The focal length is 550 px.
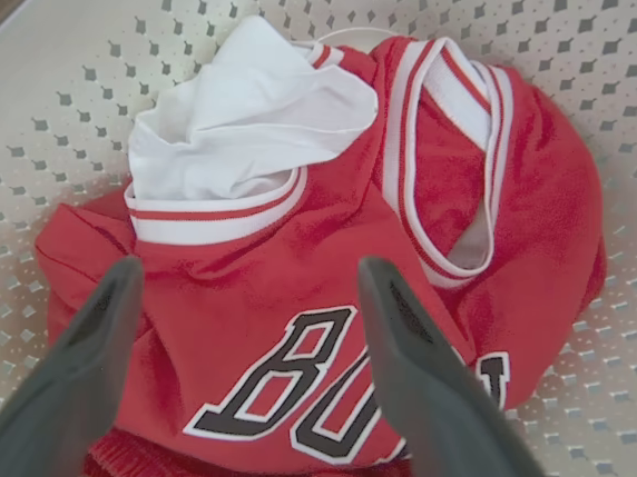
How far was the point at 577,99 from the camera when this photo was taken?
0.246 meters

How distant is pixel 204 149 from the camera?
209 millimetres

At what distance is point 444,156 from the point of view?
0.240 m

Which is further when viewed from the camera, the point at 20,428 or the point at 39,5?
the point at 39,5

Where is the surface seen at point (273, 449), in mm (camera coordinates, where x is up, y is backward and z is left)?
(-75, -184, 16)

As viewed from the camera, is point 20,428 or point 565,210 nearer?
point 20,428

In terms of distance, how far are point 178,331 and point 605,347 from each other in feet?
0.548

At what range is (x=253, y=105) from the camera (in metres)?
0.211

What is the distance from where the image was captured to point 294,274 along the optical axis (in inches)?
8.43

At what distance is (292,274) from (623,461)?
126 mm

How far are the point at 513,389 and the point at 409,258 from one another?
0.062 metres

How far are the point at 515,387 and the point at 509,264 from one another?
53mm

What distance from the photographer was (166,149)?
0.686ft

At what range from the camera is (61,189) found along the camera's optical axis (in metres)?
0.204

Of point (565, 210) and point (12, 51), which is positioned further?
point (565, 210)

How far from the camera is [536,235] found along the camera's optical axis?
0.237 m

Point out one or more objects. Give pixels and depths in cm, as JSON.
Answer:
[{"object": "lettered clothing", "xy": [537, 232], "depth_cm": 23.7}]

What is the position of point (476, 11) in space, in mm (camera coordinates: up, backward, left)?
(97, -239, -66)
